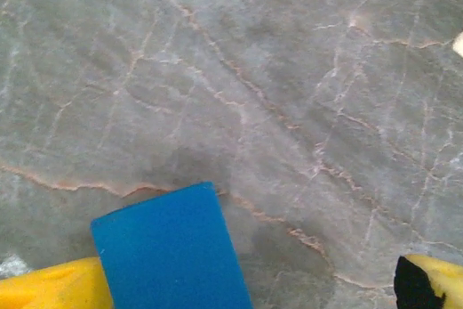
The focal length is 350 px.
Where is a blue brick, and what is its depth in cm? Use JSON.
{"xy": [172, 273], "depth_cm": 9.0}
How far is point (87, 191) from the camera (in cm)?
11.5
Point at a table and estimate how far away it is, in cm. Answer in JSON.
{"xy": [277, 64], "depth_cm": 13.1}
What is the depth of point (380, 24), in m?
0.14
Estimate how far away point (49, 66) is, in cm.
11.7
